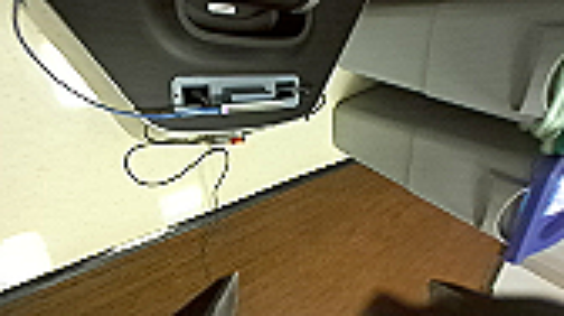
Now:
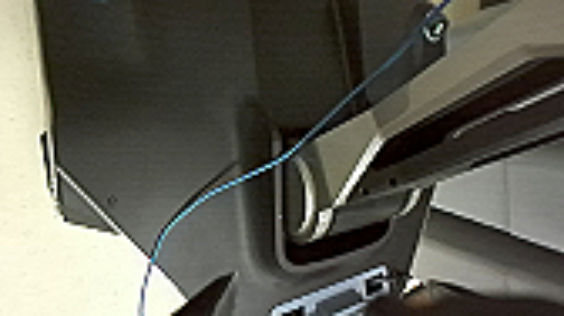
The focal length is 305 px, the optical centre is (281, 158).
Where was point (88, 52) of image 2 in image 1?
out of view
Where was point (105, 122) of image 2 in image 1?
out of view
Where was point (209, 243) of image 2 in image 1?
out of view
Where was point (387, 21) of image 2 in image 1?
out of view
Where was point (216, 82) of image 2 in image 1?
out of view
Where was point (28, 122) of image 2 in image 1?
out of view
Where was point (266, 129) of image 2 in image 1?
out of view
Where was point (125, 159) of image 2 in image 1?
out of view
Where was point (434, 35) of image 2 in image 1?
out of view
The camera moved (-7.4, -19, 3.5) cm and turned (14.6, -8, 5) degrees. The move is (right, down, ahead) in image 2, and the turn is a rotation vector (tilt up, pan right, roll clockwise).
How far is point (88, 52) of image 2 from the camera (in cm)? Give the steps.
In image 1: out of view, so can't triangulate
Depth by eye ≈ 31.2 cm
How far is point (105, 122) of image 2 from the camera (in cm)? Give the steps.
In image 1: out of view, so can't triangulate
Depth by eye ≈ 31.8 cm
